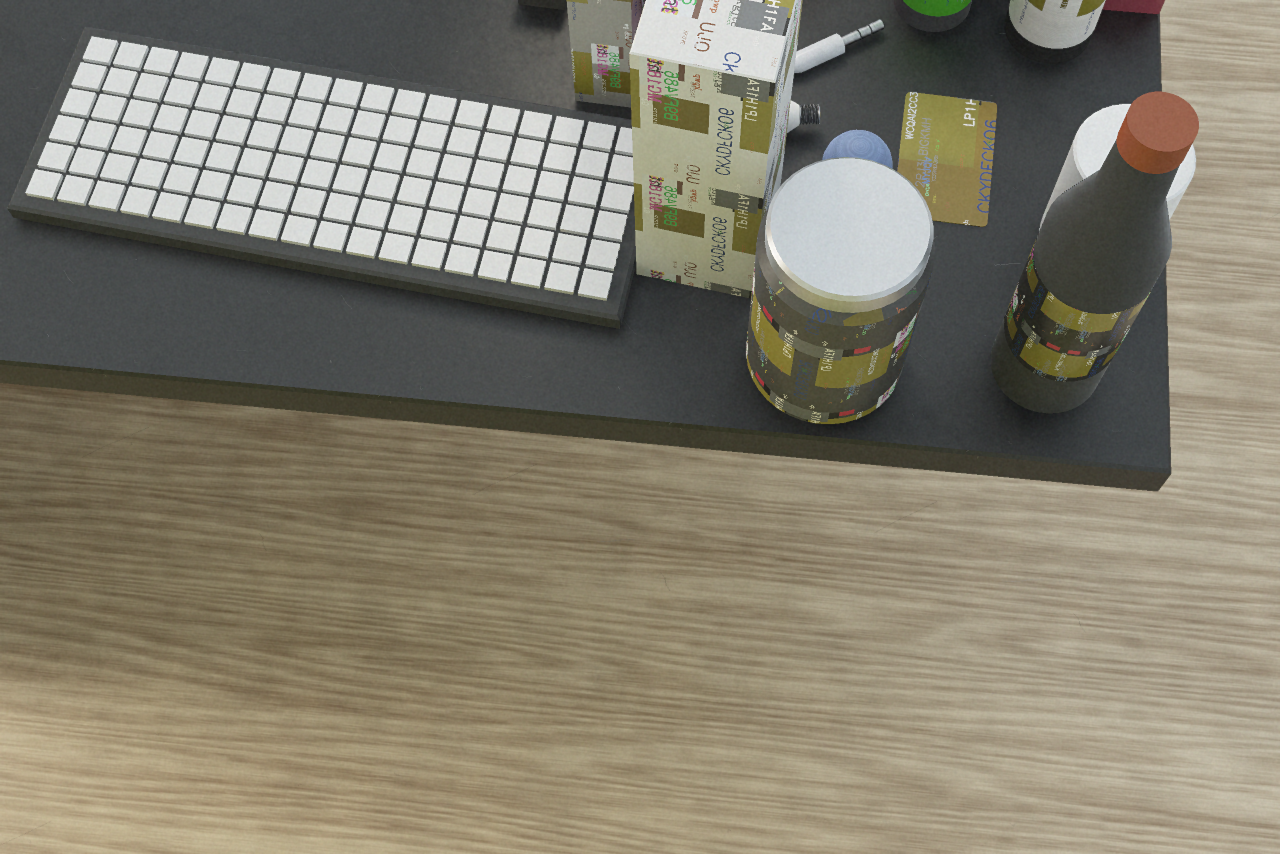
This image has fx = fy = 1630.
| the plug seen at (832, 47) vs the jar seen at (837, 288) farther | the plug |
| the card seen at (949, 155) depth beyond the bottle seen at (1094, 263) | 20cm |
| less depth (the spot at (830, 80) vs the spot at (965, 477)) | the spot at (830, 80) |
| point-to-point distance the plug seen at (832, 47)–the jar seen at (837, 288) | 27cm |
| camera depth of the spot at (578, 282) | 90cm |
